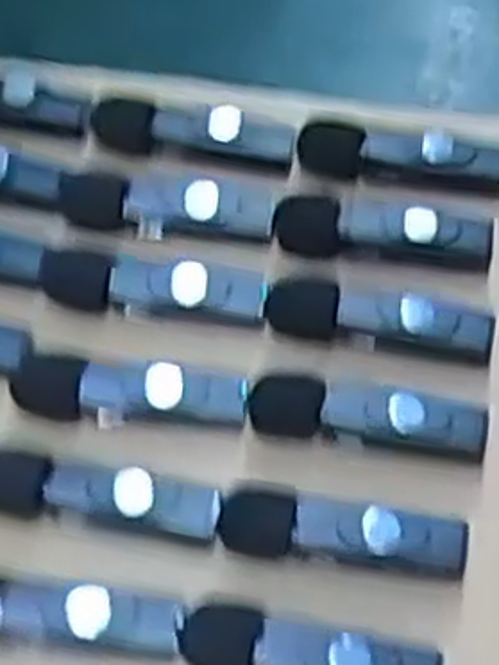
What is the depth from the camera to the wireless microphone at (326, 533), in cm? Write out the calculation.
Opposite edges: (218, 516), (466, 552)
True size parallel to the image plane ≈ 6.5 cm
Size in the image = sqrt((466 - 218)^2 + (552 - 516)^2) = 251 px
Focal length ≈ 1240 px
Distance from the camera = focal length * true size / size in the image = 1240 * 6.5 / 251 = 32.1 cm
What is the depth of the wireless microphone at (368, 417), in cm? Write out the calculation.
Opposite edges: (247, 399), (486, 431)
True size parallel to the image plane ≈ 6.6 cm
Size in the image = sqrt((486 - 247)^2 + (431 - 399)^2) = 241 px
Distance from the camera = focal length * true size / size in the image = 1240 * 6.6 / 241 = 34.0 cm
